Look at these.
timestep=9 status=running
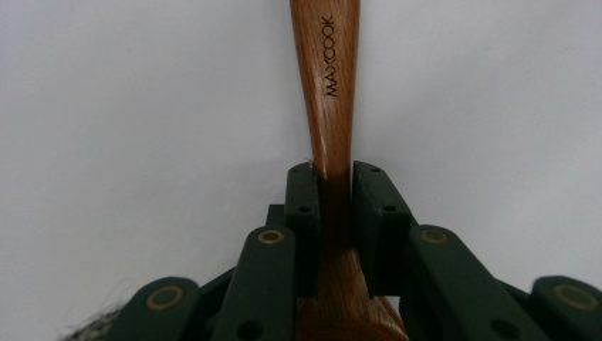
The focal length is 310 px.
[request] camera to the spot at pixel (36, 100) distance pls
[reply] Approx. 11.0 cm.
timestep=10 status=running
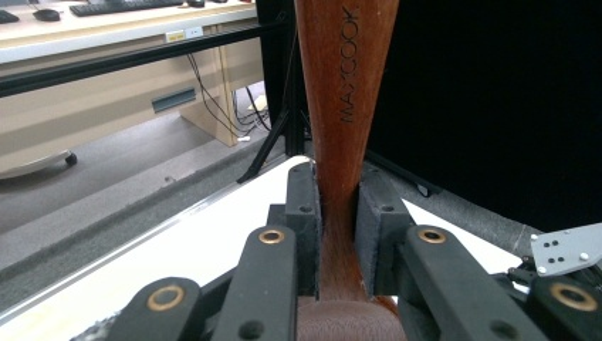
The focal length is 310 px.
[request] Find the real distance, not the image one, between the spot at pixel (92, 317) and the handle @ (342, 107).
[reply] Approx. 47.7 cm.
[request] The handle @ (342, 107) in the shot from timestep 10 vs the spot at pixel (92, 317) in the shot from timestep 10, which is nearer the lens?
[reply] The handle @ (342, 107) in the shot from timestep 10.
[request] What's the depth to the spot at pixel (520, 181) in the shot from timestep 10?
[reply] Approx. 109.8 cm.
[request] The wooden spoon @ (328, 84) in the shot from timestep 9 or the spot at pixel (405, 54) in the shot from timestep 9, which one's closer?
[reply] The wooden spoon @ (328, 84) in the shot from timestep 9.
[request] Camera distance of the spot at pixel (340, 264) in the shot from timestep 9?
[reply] Approx. 9.2 cm.
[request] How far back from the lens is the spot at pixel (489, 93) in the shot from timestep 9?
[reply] Approx. 11.3 cm.
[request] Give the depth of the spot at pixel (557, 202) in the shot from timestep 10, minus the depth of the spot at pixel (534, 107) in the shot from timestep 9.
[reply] 93.4 cm.
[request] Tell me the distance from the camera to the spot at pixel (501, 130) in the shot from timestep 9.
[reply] Approx. 11.4 cm.
